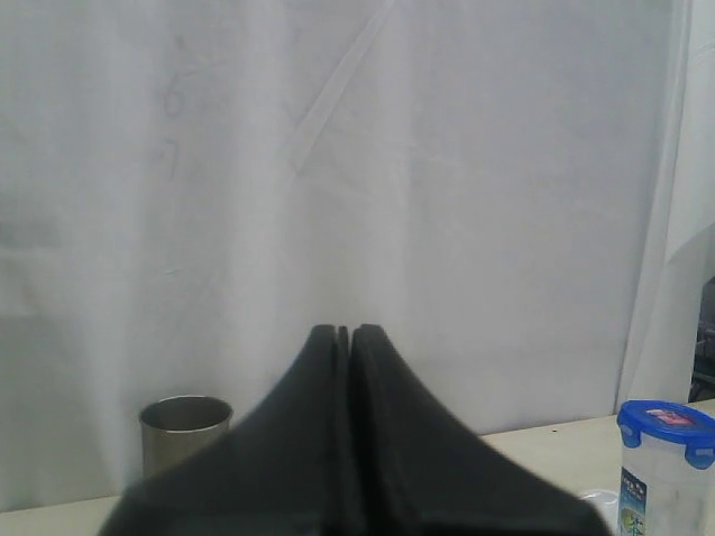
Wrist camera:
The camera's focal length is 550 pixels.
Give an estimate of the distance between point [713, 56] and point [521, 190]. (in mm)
approximately 394 millimeters

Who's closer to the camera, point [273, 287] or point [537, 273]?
point [273, 287]

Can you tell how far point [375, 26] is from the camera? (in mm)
approximately 699 millimeters

